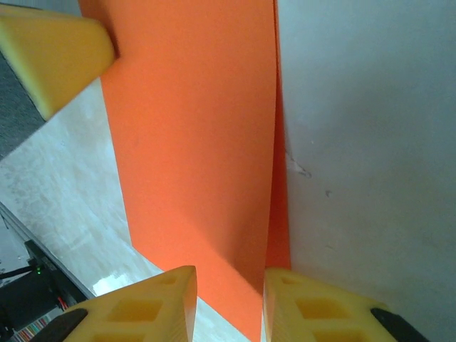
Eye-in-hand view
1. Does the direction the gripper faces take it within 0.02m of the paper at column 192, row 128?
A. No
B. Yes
A
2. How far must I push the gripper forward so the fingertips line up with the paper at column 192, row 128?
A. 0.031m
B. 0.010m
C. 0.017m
A
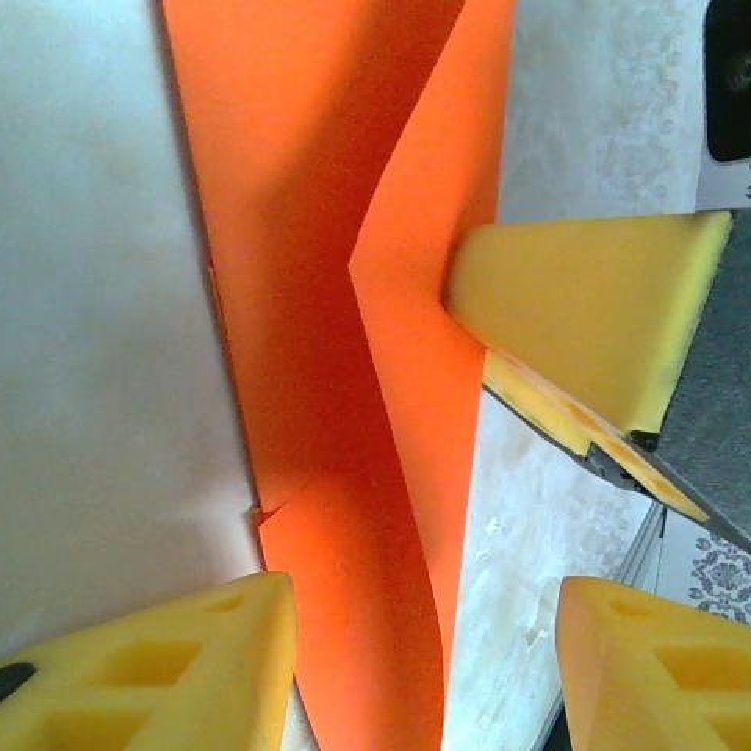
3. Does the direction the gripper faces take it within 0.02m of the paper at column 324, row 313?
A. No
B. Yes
A
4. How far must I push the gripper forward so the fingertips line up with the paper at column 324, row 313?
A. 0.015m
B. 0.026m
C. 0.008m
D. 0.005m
B
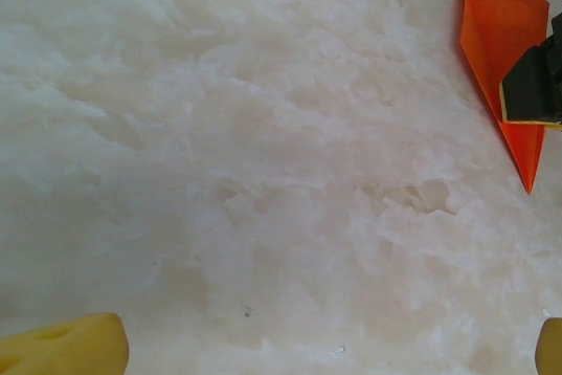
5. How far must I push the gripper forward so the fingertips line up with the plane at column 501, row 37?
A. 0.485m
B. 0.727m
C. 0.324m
C
